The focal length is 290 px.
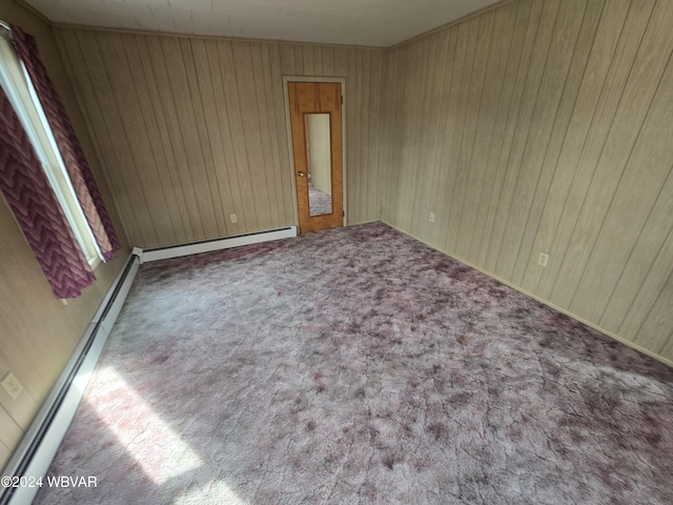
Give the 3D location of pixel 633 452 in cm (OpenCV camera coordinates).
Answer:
(149, 100, 147)

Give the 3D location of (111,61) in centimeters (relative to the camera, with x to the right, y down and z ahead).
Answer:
(-223, -190, 291)

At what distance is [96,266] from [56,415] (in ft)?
4.48

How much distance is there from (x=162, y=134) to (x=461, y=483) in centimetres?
400

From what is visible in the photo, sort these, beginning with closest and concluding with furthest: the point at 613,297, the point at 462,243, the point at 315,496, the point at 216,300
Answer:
the point at 315,496 < the point at 613,297 < the point at 216,300 < the point at 462,243

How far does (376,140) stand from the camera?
4324 mm

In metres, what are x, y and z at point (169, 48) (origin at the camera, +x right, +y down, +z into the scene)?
(-1.74, -2.12, 3.06)

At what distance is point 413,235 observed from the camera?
4.18m

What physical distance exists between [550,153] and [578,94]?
43cm

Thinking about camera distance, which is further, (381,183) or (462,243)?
(381,183)

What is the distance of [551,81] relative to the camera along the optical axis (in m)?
2.28

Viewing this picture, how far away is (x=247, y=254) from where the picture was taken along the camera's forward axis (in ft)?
12.4

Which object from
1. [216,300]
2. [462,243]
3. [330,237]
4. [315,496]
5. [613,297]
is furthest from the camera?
[330,237]

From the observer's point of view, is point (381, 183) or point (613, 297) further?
point (381, 183)

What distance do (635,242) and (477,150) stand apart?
1499 millimetres

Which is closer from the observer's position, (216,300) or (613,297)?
(613,297)

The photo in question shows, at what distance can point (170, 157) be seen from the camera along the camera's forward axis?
3.41 metres

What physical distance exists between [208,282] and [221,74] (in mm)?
2351

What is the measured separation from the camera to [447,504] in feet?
4.23

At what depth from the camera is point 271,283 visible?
3090mm

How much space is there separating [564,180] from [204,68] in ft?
12.2

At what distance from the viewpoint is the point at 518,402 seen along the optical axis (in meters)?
1.75

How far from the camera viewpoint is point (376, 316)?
255cm
